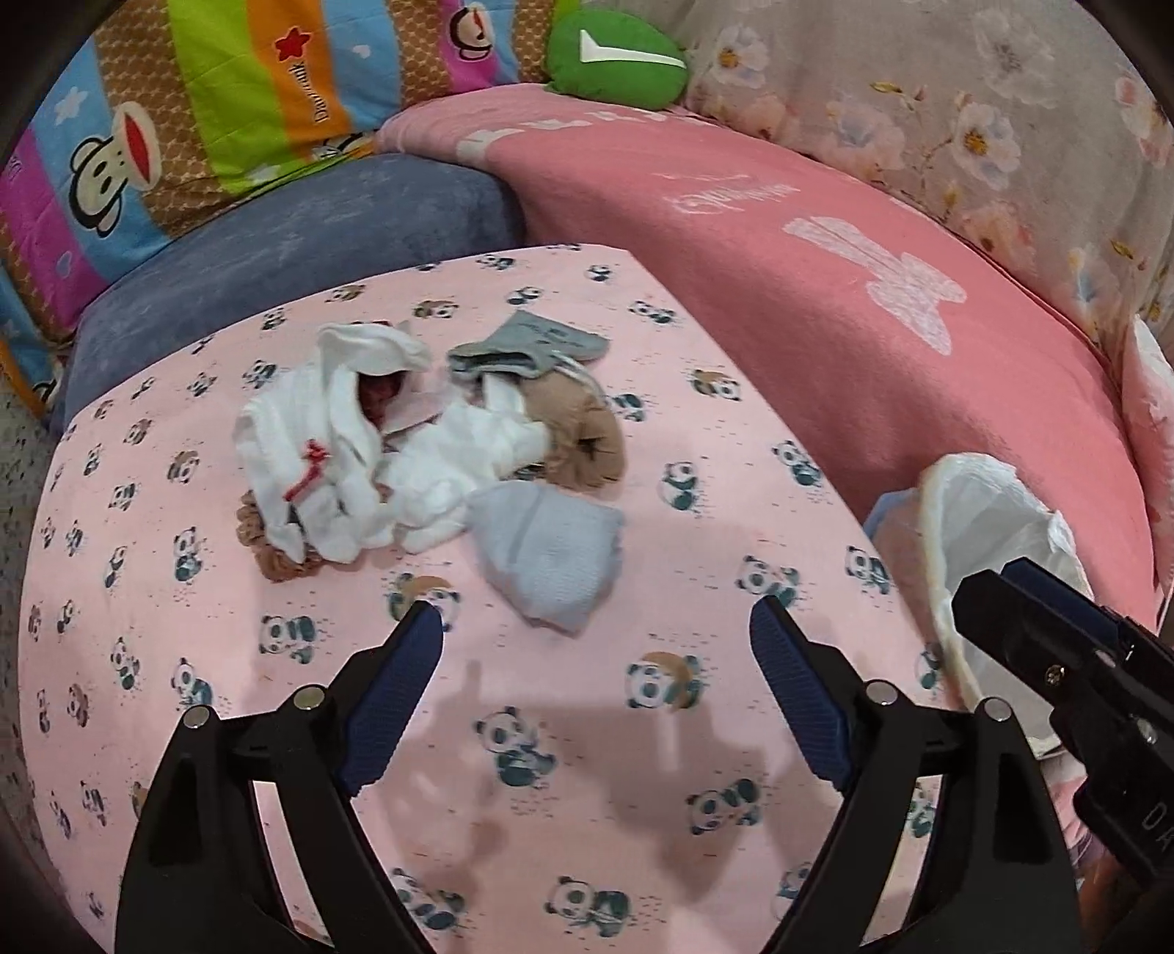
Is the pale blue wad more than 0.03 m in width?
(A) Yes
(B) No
A
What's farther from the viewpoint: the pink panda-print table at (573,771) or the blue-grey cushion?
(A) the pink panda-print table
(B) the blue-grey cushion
B
